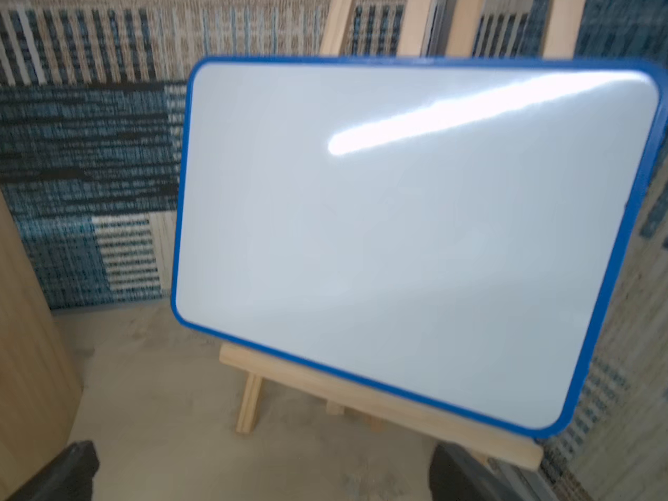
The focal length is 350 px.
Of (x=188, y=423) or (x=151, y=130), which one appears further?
(x=151, y=130)

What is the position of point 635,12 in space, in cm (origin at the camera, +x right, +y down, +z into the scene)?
(19.0, -14.3, 28.0)

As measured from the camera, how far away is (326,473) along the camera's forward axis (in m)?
0.297

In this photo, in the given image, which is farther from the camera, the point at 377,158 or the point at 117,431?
the point at 117,431

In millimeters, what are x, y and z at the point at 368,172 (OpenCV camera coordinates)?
(21, -50, 254)

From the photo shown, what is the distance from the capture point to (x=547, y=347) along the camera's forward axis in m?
0.251

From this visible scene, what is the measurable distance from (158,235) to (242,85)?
0.850 ft

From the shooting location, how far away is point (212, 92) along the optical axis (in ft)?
0.879

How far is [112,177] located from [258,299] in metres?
0.266

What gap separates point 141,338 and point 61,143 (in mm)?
235

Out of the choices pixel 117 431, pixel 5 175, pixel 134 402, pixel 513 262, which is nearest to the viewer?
pixel 513 262

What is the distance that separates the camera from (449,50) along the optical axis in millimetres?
251

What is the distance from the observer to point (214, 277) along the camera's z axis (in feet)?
0.939

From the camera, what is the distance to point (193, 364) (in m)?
0.366

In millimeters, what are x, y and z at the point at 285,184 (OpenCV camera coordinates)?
(-38, -46, 265)

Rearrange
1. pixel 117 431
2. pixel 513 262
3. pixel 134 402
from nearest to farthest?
1. pixel 513 262
2. pixel 117 431
3. pixel 134 402

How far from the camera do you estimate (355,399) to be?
26.0cm

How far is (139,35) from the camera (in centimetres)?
35.3

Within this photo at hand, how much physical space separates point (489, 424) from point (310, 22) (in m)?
0.387

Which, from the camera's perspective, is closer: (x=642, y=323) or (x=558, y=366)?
(x=558, y=366)

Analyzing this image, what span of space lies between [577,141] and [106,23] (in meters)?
0.418

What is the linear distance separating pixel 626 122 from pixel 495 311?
4.66 inches

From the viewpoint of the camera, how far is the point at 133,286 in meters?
0.454
